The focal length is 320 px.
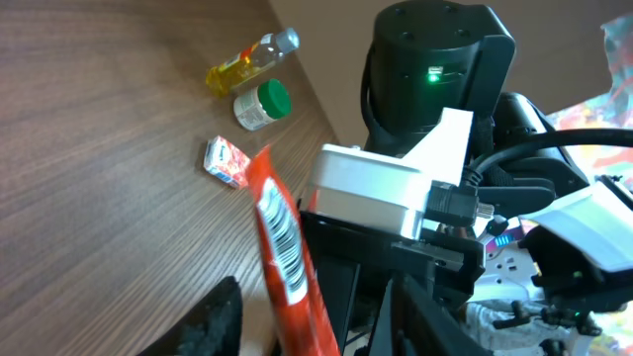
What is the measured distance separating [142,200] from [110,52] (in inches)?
7.30

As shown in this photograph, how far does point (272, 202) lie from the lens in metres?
0.076

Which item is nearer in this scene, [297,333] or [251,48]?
[297,333]

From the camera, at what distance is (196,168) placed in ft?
1.471

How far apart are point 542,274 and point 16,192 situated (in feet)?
1.739

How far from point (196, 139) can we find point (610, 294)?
1.711ft

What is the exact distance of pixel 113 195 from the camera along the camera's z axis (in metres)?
0.336

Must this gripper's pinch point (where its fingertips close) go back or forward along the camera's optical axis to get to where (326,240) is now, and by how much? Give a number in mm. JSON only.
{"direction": "forward", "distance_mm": 60}

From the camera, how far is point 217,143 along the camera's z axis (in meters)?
0.467

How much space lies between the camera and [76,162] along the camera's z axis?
31.4 centimetres

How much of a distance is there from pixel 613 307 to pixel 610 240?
132mm

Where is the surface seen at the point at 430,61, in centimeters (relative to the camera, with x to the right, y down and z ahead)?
(5.4, -5.5, 15.1)

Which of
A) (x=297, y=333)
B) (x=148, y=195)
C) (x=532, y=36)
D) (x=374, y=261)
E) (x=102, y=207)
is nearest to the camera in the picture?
(x=297, y=333)

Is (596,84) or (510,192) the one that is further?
(596,84)

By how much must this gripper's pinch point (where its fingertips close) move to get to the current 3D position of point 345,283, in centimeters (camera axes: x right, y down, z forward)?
(1.4, 1.4, 5.3)

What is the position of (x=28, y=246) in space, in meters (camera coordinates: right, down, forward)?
(-0.239, 0.056, 0.262)

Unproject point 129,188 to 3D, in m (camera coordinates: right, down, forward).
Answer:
(-0.208, 0.010, 0.353)

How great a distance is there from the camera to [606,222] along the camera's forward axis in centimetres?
24.2

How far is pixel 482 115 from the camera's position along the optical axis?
18.2 cm

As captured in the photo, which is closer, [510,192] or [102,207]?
[510,192]

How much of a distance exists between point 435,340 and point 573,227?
253mm

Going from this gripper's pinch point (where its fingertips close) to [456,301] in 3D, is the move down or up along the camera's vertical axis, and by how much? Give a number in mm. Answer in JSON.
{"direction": "down", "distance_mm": 33}

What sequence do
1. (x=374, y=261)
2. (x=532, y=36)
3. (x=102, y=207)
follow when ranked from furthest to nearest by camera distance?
(x=532, y=36) > (x=102, y=207) > (x=374, y=261)

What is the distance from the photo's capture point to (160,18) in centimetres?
47.6

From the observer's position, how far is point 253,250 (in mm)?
498

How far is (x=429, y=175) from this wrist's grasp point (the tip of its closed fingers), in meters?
0.052
